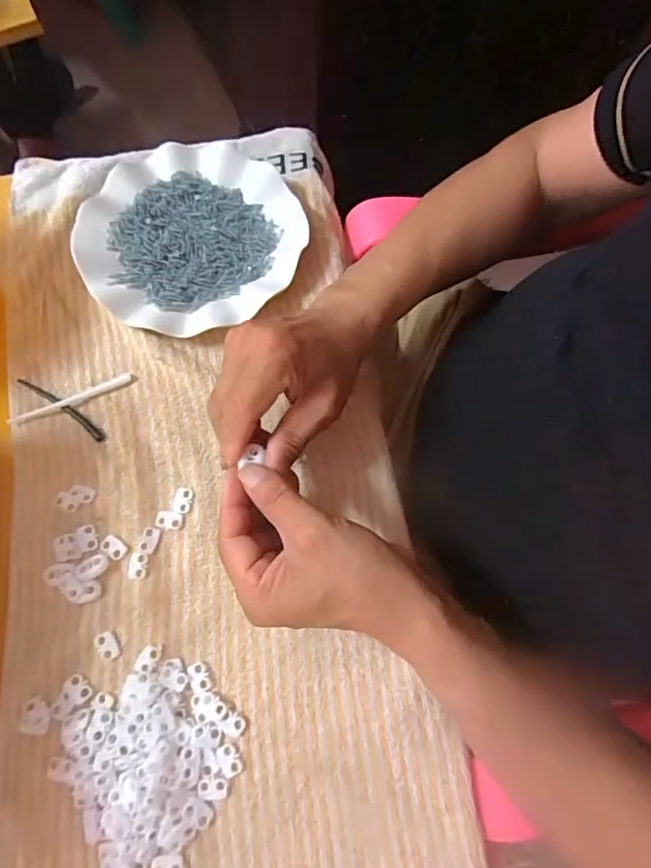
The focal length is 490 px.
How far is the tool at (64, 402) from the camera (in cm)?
38.4
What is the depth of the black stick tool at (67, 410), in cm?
38.2
